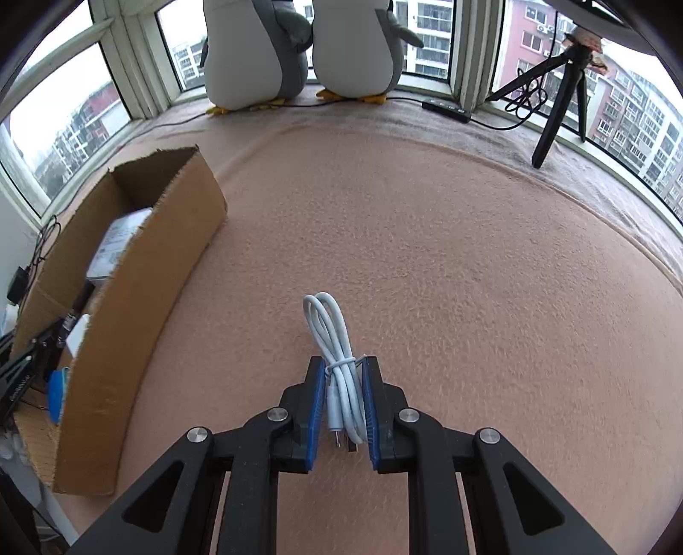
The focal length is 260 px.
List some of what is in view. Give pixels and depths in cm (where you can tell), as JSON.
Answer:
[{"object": "black tripod", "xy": [567, 90]}, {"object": "box", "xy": [141, 273], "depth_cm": 12.0}]

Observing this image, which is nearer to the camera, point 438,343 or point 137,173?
point 438,343

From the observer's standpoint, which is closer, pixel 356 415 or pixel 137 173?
pixel 356 415

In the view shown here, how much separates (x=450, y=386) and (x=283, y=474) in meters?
0.101

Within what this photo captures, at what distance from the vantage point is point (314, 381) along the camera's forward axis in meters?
0.095

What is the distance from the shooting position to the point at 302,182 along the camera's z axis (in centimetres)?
21.1

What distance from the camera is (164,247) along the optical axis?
135 mm

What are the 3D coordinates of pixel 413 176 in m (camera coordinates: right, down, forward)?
(0.061, -0.103, 0.206)

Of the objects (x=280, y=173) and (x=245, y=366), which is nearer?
(x=245, y=366)

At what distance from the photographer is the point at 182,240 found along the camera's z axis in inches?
5.88

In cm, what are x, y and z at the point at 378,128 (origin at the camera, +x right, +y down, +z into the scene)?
(4.0, -18.9, 25.3)

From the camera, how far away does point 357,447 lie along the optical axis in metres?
0.117

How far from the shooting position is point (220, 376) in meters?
0.138

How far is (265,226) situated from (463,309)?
0.493 ft

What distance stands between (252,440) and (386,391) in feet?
0.166

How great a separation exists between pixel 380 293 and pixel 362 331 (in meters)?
0.027

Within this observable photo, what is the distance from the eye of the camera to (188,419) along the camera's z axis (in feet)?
0.413

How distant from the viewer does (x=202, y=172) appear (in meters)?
0.148
